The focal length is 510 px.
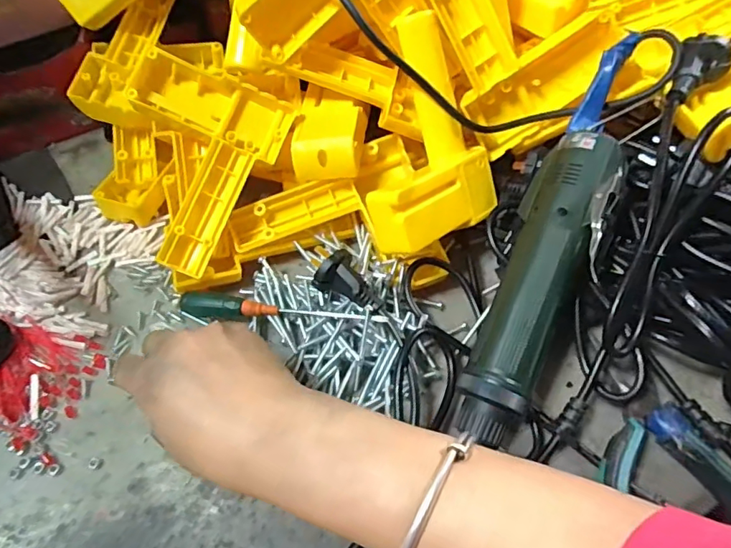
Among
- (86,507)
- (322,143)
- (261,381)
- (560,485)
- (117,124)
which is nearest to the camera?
(560,485)

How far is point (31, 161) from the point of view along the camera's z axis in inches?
17.24

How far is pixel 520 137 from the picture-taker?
0.392m

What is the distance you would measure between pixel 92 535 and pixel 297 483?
0.159 metres

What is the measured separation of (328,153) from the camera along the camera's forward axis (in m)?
0.367

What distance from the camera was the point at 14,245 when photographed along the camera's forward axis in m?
0.385

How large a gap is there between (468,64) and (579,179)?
11.1 centimetres

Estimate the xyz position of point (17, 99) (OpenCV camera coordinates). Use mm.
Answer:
(-303, -152, 422)

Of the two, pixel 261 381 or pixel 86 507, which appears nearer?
pixel 261 381

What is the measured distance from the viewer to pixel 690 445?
314 mm

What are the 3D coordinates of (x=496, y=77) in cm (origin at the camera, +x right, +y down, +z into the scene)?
(9.2, -14.0, 37.6)

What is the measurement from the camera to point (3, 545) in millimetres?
277

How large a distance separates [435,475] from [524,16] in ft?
1.097

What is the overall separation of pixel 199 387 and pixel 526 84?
0.310 m

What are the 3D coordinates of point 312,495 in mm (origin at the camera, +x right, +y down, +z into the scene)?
(-22, 90, 208)

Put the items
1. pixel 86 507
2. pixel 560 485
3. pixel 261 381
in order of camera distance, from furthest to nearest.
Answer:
pixel 86 507 > pixel 261 381 > pixel 560 485

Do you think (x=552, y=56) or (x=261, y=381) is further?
(x=552, y=56)

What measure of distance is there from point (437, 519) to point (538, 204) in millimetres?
210

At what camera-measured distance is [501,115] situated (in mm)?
400

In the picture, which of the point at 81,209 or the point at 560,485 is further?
the point at 81,209

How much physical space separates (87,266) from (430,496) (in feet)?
1.045

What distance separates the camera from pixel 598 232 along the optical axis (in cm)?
31.5

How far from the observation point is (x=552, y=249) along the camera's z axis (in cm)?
32.0
